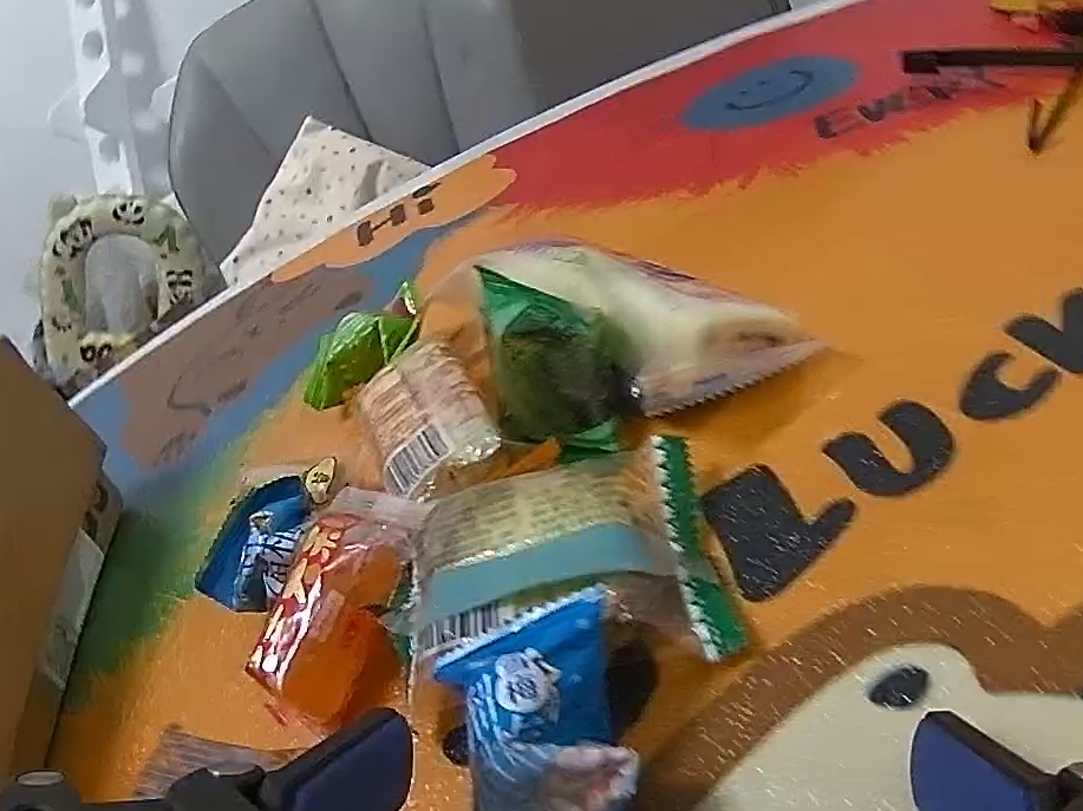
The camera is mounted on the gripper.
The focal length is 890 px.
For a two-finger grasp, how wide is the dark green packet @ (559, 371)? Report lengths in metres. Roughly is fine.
around 0.03 m

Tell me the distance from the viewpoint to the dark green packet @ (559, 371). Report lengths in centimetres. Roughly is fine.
around 24 cm

